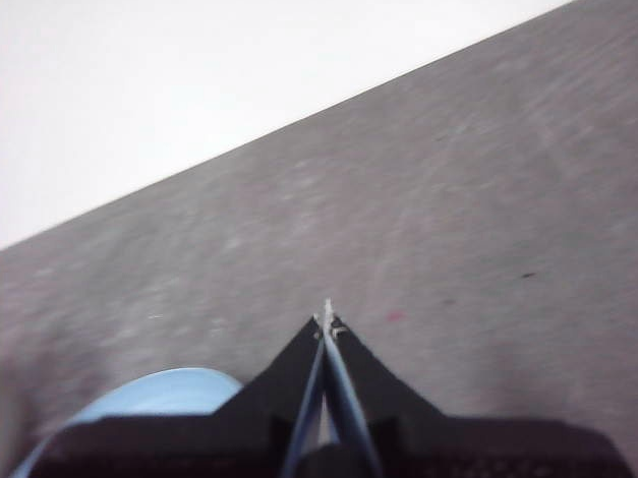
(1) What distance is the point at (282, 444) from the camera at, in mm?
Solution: Approximately 67 millimetres.
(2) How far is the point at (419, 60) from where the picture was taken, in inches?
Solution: Approximately 28.2 inches.
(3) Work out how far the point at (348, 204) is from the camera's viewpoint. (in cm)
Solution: Approximately 46.1 centimetres.
